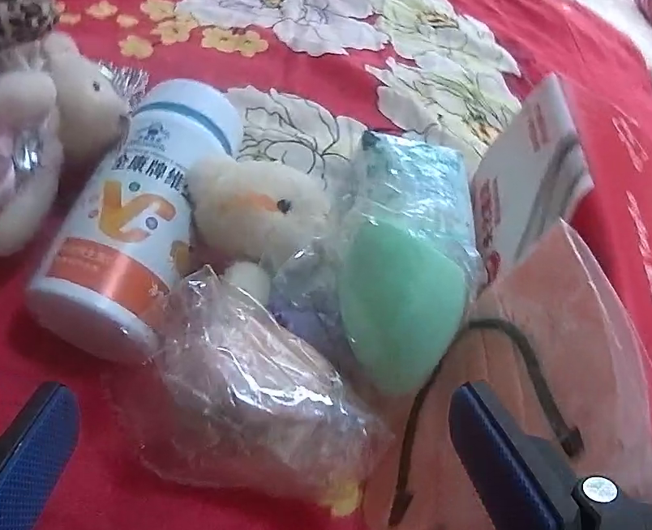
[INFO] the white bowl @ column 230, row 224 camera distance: No white bowl in this image
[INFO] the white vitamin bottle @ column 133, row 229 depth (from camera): 14.9cm
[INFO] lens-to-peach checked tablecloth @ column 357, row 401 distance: Not in frame
